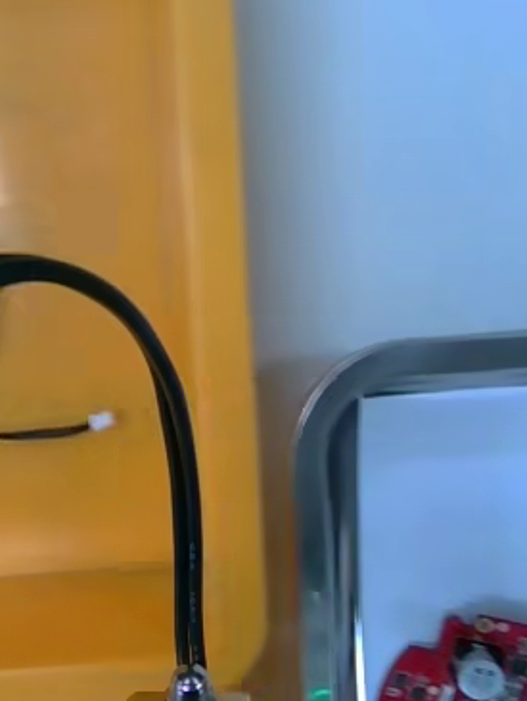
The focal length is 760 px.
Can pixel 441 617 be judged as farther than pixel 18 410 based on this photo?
Yes

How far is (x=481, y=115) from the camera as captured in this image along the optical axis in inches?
11.03

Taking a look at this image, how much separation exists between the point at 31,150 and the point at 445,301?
15.6cm

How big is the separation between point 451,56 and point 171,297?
0.13 m

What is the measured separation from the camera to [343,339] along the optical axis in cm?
27.9

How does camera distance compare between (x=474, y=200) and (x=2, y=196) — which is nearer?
(x=2, y=196)

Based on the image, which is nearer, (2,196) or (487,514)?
(2,196)

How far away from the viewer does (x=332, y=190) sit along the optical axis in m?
0.28

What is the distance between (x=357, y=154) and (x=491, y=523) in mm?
146

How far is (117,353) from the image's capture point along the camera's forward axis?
0.27 metres

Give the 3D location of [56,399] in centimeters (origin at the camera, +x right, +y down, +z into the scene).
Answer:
(-7.5, 1.8, 26.6)

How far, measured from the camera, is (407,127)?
0.908 feet

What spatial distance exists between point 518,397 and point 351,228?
0.09 meters

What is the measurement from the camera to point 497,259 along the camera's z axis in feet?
0.94

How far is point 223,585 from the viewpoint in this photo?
0.697 feet

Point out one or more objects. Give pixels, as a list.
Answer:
- black cable (169, 401)

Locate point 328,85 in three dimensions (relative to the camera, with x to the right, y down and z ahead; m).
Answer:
(0.022, -0.091, 0.272)

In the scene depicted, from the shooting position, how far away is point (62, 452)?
26.8cm
